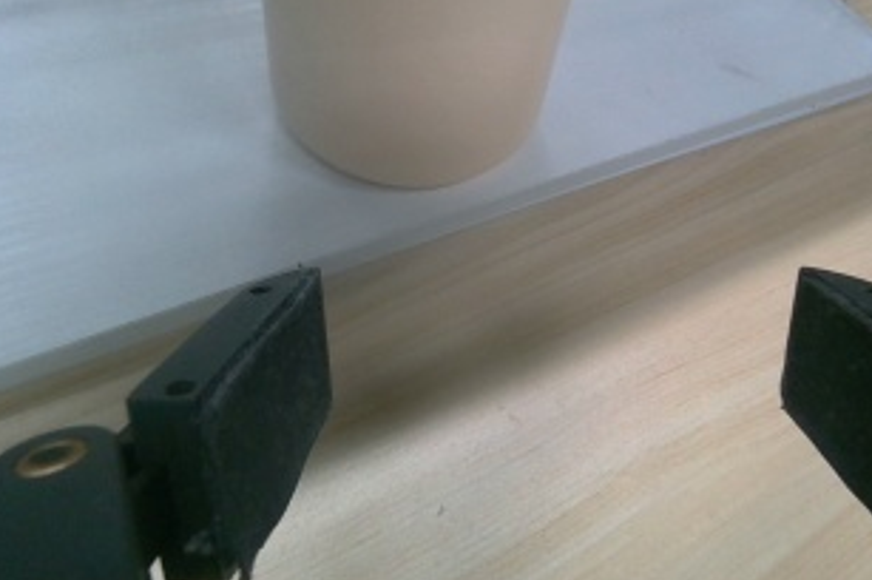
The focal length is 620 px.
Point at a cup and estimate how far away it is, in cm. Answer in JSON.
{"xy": [416, 9], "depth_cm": 13.4}
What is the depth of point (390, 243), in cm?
18.1
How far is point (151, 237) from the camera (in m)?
0.163
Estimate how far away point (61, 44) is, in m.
0.193
